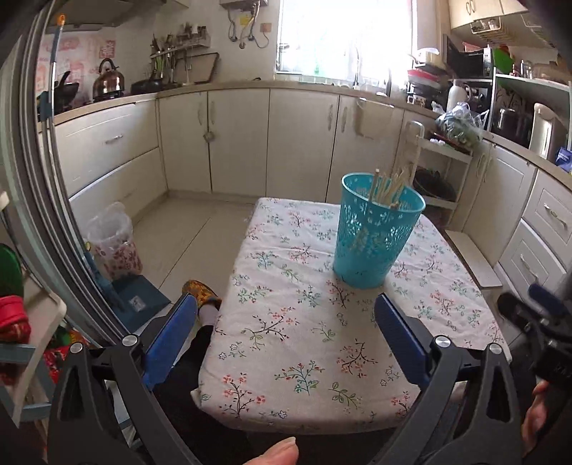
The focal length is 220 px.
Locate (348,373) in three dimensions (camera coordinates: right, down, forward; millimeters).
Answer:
(78, 171, 218)

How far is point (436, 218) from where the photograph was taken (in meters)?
1.06

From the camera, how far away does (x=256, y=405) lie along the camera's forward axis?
7.12 inches

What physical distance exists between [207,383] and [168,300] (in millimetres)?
679

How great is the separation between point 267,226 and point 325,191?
2.931 ft

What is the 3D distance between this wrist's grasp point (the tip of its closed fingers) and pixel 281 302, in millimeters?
195

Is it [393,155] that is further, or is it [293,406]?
[393,155]

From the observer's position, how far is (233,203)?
1427mm

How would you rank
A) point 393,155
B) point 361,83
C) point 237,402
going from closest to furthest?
point 237,402
point 393,155
point 361,83

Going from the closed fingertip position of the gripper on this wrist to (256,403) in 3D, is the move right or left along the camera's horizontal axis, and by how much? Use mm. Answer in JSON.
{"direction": "left", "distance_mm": 30}

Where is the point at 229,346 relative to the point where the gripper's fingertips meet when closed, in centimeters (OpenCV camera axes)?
(-6.8, 10.7, 11.1)

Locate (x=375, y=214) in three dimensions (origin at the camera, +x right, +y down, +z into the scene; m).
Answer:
(0.116, -0.022, 0.262)

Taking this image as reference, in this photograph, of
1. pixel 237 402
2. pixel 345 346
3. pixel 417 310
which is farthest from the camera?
pixel 417 310

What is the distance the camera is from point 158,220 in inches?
47.93

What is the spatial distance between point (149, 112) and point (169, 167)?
41.5 cm

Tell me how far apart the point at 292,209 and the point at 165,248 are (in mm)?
816

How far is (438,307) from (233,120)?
124.1 centimetres

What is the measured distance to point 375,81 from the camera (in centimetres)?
130.8

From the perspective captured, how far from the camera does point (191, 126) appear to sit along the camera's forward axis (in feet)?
3.73

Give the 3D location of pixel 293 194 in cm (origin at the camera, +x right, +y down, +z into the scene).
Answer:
(5.6, -23.0, 133.3)

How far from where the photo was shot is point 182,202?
4.633ft

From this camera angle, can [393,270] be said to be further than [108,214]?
No

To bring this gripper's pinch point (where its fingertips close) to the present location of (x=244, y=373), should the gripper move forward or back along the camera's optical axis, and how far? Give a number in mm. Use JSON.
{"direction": "forward", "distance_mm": 83}

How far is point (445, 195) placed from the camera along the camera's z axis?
3.124 ft

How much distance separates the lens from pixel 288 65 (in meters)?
1.33

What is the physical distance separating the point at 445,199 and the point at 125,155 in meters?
1.76
